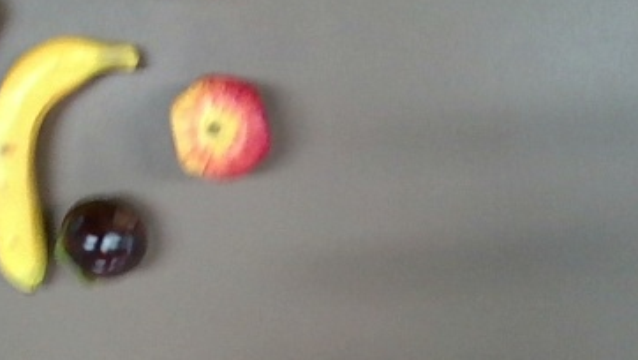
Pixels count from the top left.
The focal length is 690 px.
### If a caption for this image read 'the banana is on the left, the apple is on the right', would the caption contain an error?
No.

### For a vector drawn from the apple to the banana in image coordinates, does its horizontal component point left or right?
Left.

